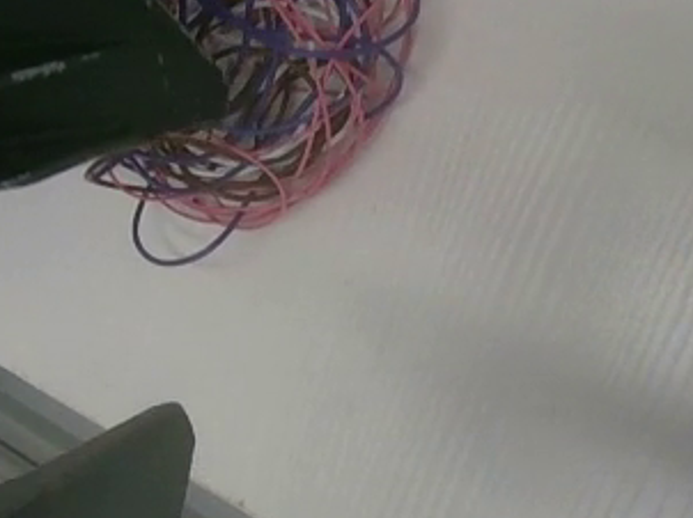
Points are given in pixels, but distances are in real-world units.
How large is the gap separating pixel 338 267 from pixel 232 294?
0.040m

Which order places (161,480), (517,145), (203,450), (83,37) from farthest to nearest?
(203,450) > (517,145) > (83,37) > (161,480)

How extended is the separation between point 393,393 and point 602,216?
0.262 ft

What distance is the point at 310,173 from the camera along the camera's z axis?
27.5 cm

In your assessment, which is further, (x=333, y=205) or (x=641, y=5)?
(x=333, y=205)

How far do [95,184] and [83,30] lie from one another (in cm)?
12.8

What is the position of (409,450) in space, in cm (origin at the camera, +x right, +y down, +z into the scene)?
(1.9, 5.6, 26.1)

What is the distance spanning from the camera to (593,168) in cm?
24.2

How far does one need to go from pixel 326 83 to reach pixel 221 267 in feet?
0.236

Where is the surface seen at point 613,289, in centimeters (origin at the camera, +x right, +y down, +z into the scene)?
(7.3, 0.8, 23.7)

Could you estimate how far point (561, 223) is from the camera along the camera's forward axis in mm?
245

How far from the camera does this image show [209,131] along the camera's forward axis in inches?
10.87

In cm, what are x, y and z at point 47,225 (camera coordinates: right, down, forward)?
(-10.6, -1.2, 33.8)

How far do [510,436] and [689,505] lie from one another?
0.052 meters

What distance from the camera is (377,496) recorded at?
26.5 cm

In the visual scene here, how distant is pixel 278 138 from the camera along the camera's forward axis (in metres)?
0.274

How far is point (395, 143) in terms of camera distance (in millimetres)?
272

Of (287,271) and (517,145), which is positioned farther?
(287,271)

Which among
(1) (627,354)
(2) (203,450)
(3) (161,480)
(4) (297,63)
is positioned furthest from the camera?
(2) (203,450)

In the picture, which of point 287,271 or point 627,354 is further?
point 287,271

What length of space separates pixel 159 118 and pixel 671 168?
13.2 centimetres

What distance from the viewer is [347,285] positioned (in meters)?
0.276

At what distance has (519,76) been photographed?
255 mm
